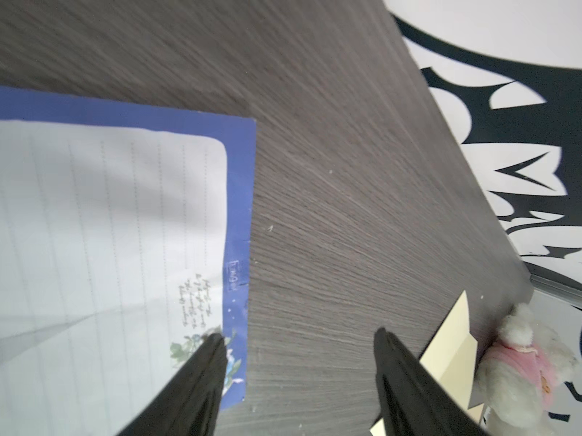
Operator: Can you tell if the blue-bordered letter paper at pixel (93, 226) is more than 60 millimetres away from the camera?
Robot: Yes.
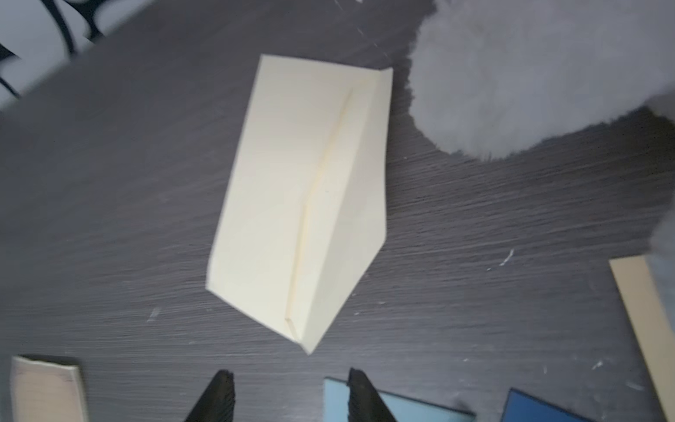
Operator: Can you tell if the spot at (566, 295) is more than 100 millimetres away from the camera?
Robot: Yes.
